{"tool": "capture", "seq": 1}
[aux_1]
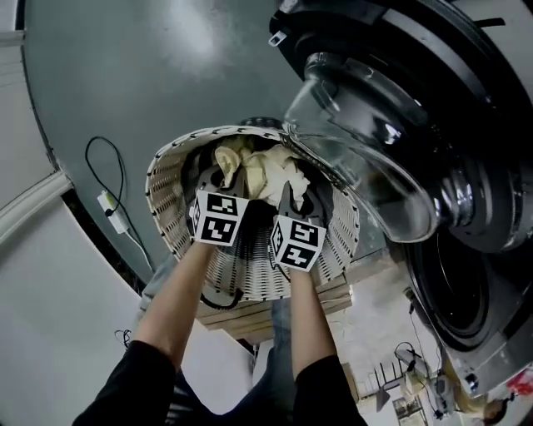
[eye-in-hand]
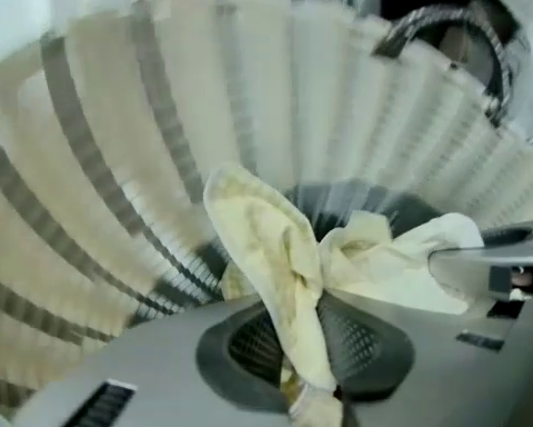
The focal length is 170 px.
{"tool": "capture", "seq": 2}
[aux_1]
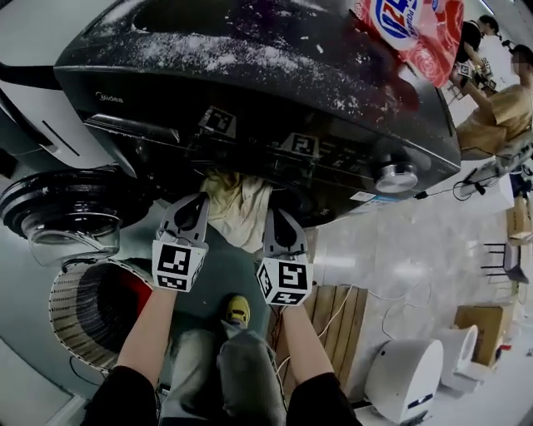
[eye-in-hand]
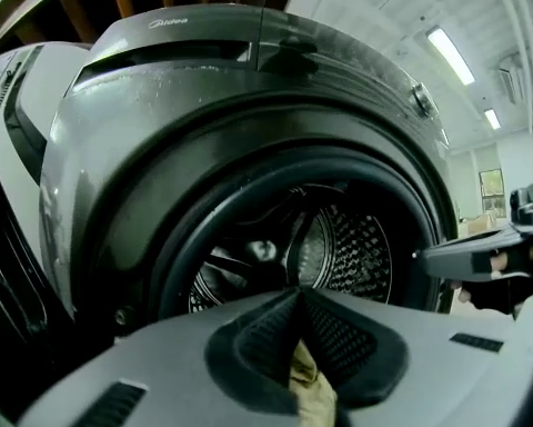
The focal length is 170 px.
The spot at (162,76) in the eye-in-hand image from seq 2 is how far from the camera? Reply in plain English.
From where the picture was taken, the spot at (162,76) in the eye-in-hand image from seq 2 is about 95 millimeters away.
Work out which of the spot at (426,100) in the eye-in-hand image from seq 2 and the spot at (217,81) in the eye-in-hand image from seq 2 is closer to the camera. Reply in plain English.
In the depth comparison of the spot at (426,100) in the eye-in-hand image from seq 2 and the spot at (217,81) in the eye-in-hand image from seq 2, the closer one is the spot at (217,81) in the eye-in-hand image from seq 2.
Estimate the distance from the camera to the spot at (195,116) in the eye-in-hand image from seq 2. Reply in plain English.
The estimated depth of the spot at (195,116) in the eye-in-hand image from seq 2 from the camera is 110 millimeters.
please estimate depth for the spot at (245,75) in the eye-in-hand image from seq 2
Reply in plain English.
Looking through the camera, the spot at (245,75) in the eye-in-hand image from seq 2 is about 106 millimeters away.
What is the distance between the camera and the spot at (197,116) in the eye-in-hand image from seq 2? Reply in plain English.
The camera is separated from the spot at (197,116) in the eye-in-hand image from seq 2 by 110 millimeters.
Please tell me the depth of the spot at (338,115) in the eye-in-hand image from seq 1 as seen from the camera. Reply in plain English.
The distance from the camera to the spot at (338,115) in the eye-in-hand image from seq 1 is 102 millimeters.
